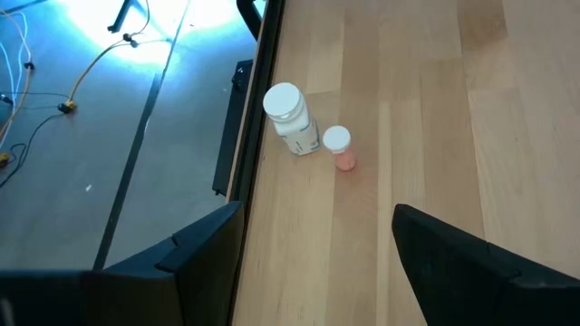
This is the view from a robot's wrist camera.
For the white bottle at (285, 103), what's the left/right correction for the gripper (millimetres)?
The horizontal offset in the image from the tool tip to the white bottle at (285, 103) is 18 millimetres left.
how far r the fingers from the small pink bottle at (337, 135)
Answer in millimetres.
The separation between the fingertips and the small pink bottle at (337, 135) measures 182 millimetres.
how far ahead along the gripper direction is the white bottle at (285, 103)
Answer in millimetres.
The axial distance from the jaws to the white bottle at (285, 103) is 197 millimetres.
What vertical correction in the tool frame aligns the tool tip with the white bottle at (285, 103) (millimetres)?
The TCP, moving up or down in the tool frame to center on the white bottle at (285, 103), needs to go 14 millimetres up.
